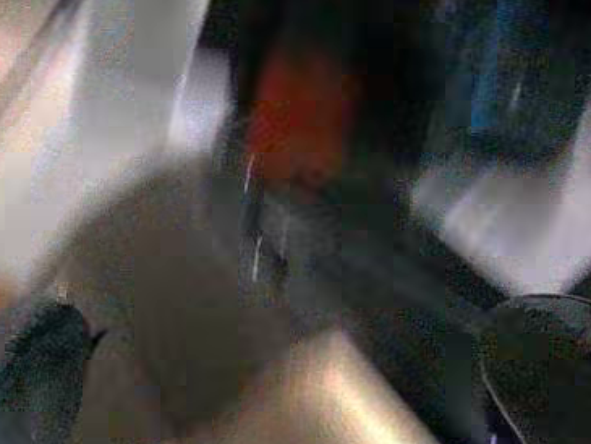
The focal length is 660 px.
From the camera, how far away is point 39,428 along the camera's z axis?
0.252ft

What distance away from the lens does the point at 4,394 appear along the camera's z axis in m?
0.067

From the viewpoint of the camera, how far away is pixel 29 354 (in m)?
0.076

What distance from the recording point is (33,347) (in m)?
0.078

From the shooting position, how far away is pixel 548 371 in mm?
91

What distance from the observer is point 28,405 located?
0.074 m

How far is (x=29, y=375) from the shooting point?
75mm

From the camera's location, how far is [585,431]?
8.3cm
